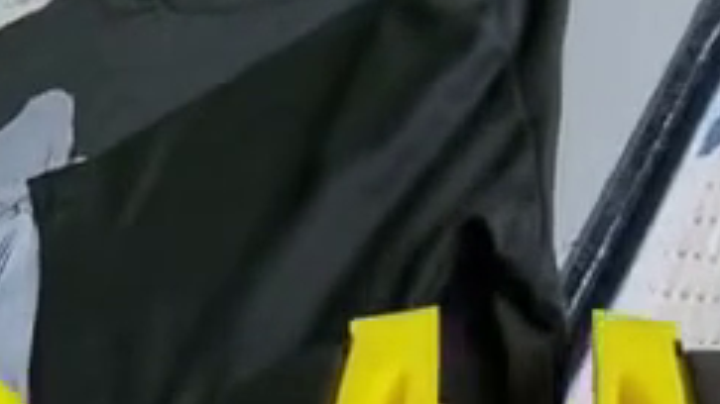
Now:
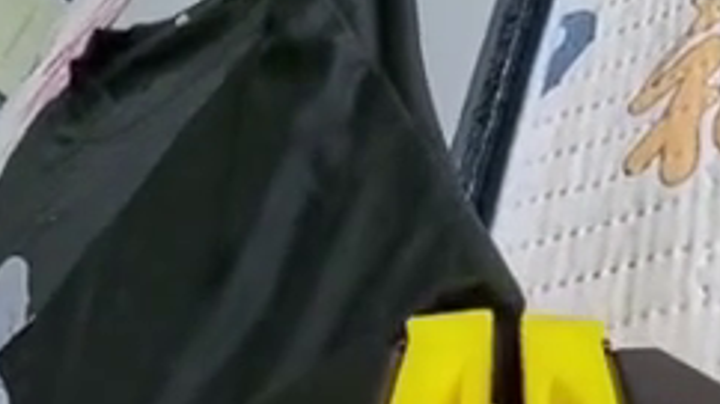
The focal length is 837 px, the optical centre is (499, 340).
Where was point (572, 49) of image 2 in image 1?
out of view
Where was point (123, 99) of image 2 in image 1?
out of view
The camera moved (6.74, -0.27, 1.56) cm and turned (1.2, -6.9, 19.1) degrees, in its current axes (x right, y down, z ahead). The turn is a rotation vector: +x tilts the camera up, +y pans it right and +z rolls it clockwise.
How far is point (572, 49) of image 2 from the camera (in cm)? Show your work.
Same point in image 1: out of view, so can't triangulate
Depth ~ 28.6 cm
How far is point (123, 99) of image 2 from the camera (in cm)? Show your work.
Same point in image 1: out of view, so can't triangulate
Depth ~ 53.0 cm
